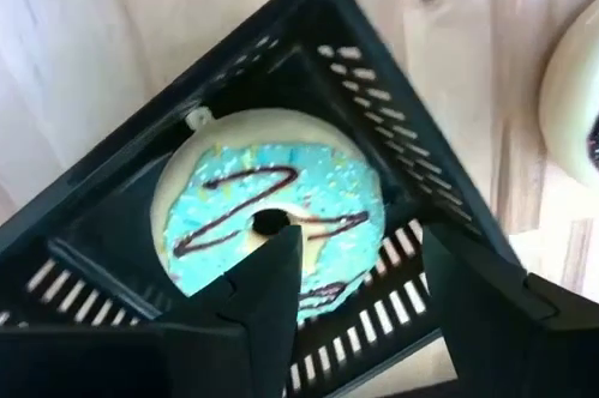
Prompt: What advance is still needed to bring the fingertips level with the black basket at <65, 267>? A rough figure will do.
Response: Approx. 3 cm.

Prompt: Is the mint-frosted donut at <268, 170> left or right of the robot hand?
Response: Left.

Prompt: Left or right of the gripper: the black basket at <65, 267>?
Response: Left.

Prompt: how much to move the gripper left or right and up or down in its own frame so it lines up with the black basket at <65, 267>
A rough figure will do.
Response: Left: 12 cm, then down: 3 cm.

